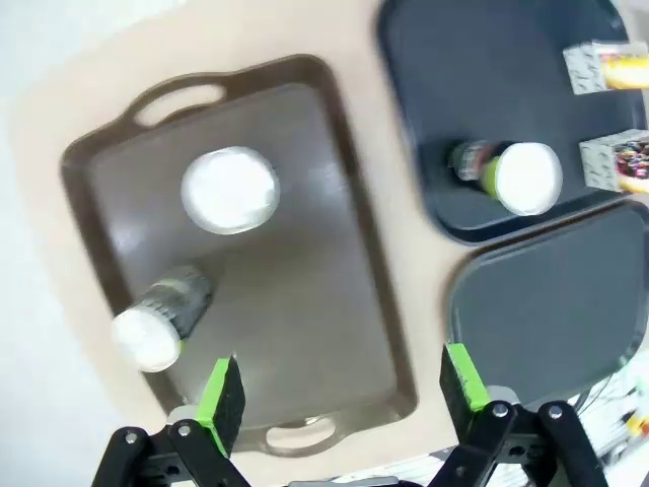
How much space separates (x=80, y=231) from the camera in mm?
312

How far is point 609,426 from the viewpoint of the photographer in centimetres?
67.5

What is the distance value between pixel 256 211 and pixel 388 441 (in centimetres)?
36.4

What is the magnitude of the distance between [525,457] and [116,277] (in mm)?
377

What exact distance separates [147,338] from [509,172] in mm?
277

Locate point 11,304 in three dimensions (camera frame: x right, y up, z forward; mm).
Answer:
(-411, -74, 354)

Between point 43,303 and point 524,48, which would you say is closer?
point 524,48

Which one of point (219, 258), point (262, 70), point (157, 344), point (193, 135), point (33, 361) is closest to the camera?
point (157, 344)

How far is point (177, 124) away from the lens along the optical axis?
12.24 inches

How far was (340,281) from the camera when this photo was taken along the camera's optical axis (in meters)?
0.36

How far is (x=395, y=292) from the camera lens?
13.75 inches

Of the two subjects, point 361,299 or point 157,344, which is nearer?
point 157,344

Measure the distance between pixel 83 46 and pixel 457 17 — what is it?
0.38 m

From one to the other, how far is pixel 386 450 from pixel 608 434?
77.6 centimetres

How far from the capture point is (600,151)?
0.30 m

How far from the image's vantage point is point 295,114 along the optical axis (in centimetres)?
31.5

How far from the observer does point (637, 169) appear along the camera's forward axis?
0.27m

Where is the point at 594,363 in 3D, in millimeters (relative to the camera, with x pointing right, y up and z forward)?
(398, -169, 418)

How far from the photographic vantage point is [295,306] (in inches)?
14.29

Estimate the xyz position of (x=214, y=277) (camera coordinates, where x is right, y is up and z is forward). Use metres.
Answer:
(-0.108, -0.028, 0.351)

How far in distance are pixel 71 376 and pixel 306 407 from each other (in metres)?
0.31

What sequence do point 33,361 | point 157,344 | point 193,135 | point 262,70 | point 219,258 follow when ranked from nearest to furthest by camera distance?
1. point 157,344
2. point 262,70
3. point 193,135
4. point 219,258
5. point 33,361
